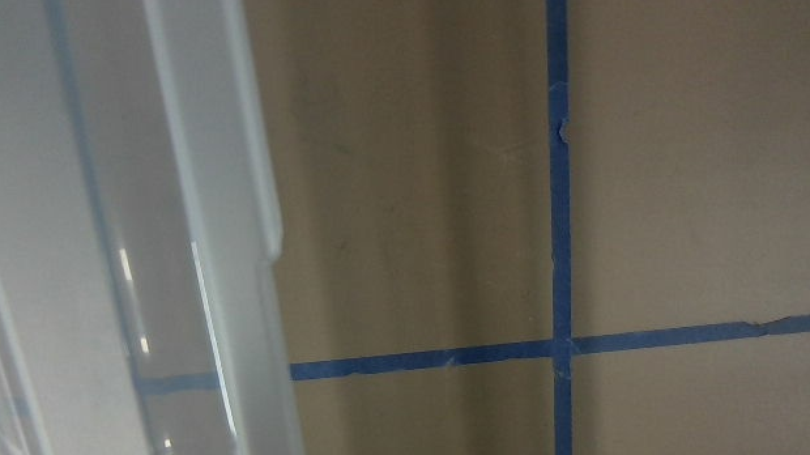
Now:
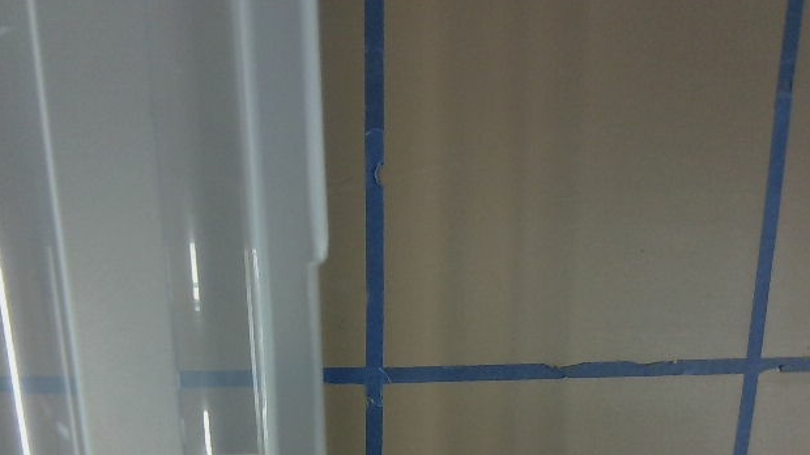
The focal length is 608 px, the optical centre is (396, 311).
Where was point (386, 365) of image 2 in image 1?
[574, 335]
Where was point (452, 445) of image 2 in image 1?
[645, 414]
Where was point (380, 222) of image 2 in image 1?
[566, 184]
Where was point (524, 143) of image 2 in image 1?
[721, 81]
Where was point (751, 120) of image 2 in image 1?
out of view
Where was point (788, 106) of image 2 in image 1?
out of view
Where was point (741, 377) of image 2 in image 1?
out of view
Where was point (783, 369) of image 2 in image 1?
out of view
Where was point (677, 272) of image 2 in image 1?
out of view
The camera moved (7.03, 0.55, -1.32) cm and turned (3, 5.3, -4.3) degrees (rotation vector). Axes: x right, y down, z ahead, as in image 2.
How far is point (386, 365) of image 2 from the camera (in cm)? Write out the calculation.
Match in image 1: (574, 335)
Lens distortion: small
Corrected for the turn = (574, 335) rotated by (-3, -5.3, 4.3) degrees = (512, 377)
Shift in x = 512 − 386 = 126 px
Pixels from centre = 512 − 396 = 116 px
Depth = (focal length × move right − pixels from centre × move ahead) ÷ shift = (608 × 7.03 − 116 × (-1.32)) ÷ 126 = (4274.24 − (-153.12)) ÷ 126 = 4427.36 ÷ 126 = 35.1 cm
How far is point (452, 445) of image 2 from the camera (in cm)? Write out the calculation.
Match in image 1: (645, 414)
Lens distortion: small
Corrected for the turn = (645, 414) rotated by (-3, -5.3, 4.3) degrees = (575, 459)
Shift in x = 575 − 452 = 123 px
Pixels from centre = 575 − 396 = 179 px
Depth = (focal length × move right − pixels from centre × move ahead) ÷ shift = (608 × 7.03 − 179 × (-1.32)) ÷ 123 = (4274.24 − (-236.28)) ÷ 123 = 4510.52 ÷ 123 = 36.7 cm
